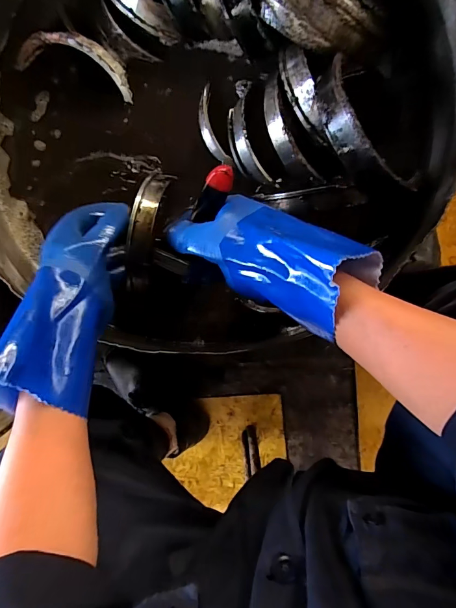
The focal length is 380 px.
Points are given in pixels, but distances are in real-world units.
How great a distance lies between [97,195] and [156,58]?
19.0 centimetres

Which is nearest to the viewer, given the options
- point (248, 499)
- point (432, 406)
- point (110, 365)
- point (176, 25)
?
point (432, 406)

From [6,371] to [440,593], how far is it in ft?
1.09

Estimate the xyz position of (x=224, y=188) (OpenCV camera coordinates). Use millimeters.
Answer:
(-3, -105, 345)

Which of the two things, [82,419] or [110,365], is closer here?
[82,419]

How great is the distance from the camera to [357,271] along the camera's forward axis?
0.33 m

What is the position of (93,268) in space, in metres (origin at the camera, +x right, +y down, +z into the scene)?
(-0.132, -0.035, 0.370)

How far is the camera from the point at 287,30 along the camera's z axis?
42.2 centimetres

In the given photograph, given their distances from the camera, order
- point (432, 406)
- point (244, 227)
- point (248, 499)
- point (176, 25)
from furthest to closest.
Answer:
point (176, 25)
point (248, 499)
point (244, 227)
point (432, 406)

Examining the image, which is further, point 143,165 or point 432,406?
point 143,165

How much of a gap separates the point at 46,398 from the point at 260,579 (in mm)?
217

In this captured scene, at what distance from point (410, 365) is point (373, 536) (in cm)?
11.8

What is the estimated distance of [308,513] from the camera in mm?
310

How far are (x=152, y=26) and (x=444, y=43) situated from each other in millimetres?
342

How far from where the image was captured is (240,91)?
0.48 meters

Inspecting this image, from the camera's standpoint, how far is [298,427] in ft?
2.72

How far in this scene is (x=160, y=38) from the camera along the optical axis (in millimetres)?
480

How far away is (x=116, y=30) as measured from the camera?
1.544 feet

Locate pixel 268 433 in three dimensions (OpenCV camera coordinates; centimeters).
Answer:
(8.9, 28.4, 83.1)

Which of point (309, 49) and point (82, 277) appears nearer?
point (82, 277)

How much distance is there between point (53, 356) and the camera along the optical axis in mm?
329

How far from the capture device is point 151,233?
1.450 feet

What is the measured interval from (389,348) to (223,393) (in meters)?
0.59
